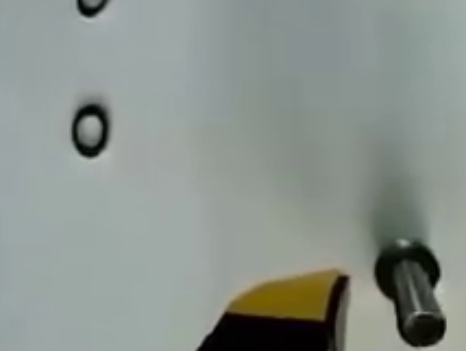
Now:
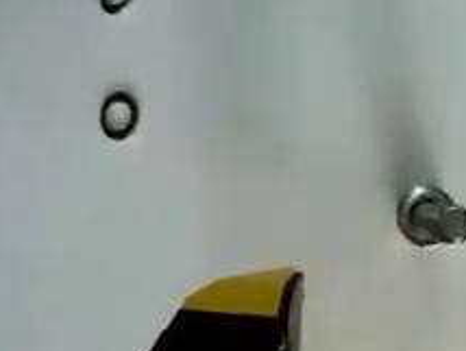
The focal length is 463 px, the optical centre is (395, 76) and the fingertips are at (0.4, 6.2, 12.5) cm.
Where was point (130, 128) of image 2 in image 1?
[101, 144]
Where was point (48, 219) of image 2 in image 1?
[23, 230]
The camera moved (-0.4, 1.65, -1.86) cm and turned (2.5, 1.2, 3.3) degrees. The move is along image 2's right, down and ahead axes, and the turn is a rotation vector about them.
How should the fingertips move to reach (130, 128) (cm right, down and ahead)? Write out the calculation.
Match in image 1: (101, 144)
Lens distortion: too large to triangulate
Depth ≈ 15.3 cm
Right of the camera ≈ -10.0 cm
Down from the camera ≈ 1.9 cm
From the fingertips = (right, down, depth) − fingertips = (-10.0, 1.9, 15.3) − (0.4, 6.2, 12.5) = (-10.4, -4.3, 2.8) cm
Between the fingers? no
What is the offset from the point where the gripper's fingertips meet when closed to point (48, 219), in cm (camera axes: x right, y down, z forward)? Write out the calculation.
Match in image 1: (23, 230)
Lens distortion: too large to triangulate
Depth ≈ 14.0 cm
Right of the camera ≈ -13.9 cm
Down from the camera ≈ 5.7 cm
From the fingertips = (right, down, depth) − fingertips = (-13.9, 5.7, 14.0) − (0.4, 6.2, 12.5) = (-14.3, -0.5, 1.5) cm
Between the fingers? no
